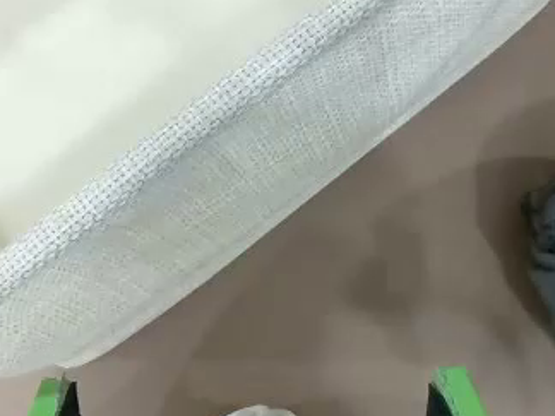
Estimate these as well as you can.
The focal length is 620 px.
The camera sees point x=357, y=214 at a depth of 241 millimeters.
The distance between the lens and point x=274, y=396 is 235 millimeters.
Looking through the camera, point x=271, y=48 is about 109 millimeters away.
From where the picture was taken, point x=201, y=339 is about 240 millimeters away.
